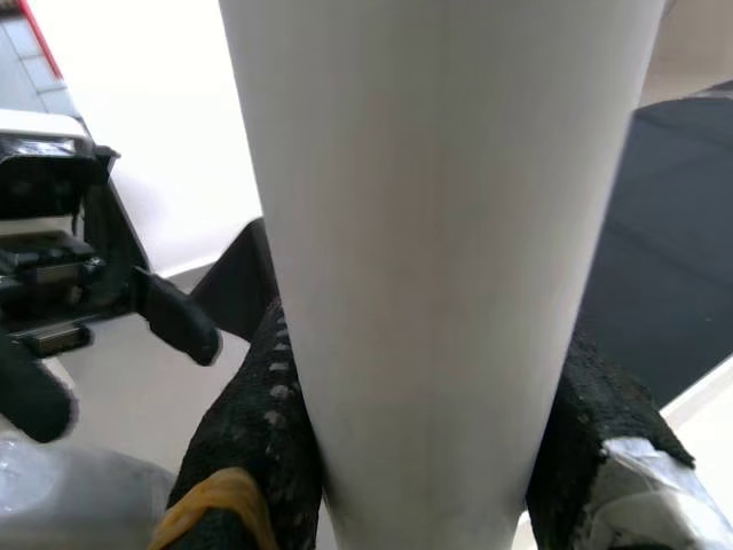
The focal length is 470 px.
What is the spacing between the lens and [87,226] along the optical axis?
0.735 feet

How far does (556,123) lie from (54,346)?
0.239 meters

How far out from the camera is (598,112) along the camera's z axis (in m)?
0.046

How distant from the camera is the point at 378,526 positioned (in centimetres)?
6.6

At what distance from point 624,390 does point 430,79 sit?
48mm

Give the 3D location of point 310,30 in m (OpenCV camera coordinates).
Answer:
(-0.005, -0.021, 0.042)

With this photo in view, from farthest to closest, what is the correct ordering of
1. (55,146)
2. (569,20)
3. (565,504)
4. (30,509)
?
(30,509)
(55,146)
(565,504)
(569,20)

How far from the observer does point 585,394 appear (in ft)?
0.198

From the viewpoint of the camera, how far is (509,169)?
0.150ft

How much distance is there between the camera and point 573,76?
4.2 cm

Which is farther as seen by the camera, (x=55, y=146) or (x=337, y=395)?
(x=55, y=146)

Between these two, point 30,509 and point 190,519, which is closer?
point 190,519

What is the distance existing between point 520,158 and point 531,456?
4.1 cm

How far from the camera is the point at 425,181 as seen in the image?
0.152 ft

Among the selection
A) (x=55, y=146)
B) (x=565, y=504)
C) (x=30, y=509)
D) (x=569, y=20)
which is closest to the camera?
(x=569, y=20)

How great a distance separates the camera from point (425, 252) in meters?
0.051

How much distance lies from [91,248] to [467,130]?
22.8 cm

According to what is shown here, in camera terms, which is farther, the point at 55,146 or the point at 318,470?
the point at 55,146

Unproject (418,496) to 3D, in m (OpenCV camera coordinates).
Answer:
(0.007, 0.030, 0.061)

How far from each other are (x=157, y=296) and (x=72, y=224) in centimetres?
5.3

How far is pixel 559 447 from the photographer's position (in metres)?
0.061

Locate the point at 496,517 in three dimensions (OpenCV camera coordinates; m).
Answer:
(0.019, 0.036, 0.066)
